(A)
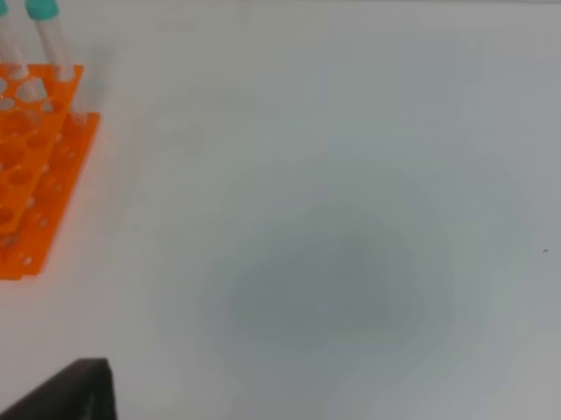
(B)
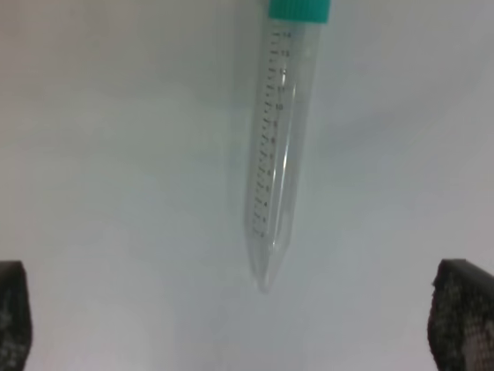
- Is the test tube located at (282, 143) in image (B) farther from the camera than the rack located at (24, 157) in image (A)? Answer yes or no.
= No.
